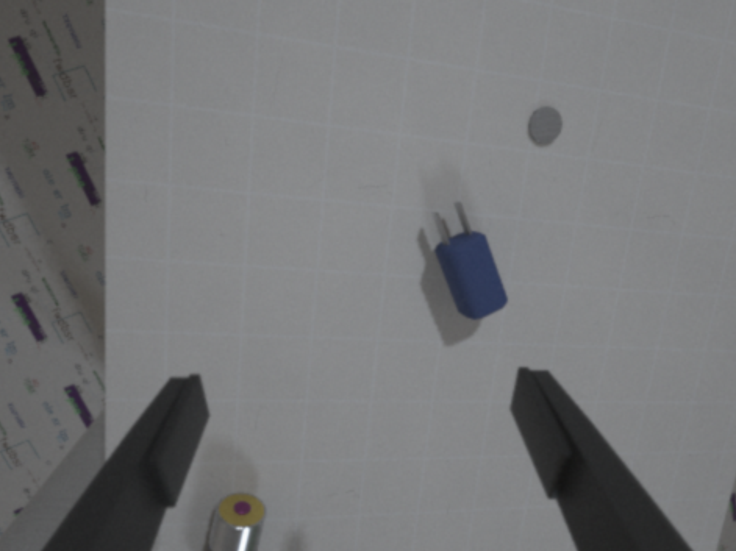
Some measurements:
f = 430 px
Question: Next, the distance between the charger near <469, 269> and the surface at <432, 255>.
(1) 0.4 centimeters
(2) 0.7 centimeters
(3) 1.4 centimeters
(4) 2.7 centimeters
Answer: (4) 2.7 centimeters

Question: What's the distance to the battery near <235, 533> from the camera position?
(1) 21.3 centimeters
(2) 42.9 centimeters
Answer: (1) 21.3 centimeters

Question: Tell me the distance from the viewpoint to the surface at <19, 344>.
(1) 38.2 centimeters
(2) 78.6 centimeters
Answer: (2) 78.6 centimeters

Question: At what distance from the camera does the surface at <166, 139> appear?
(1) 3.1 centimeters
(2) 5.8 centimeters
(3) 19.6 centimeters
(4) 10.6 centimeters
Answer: (3) 19.6 centimeters

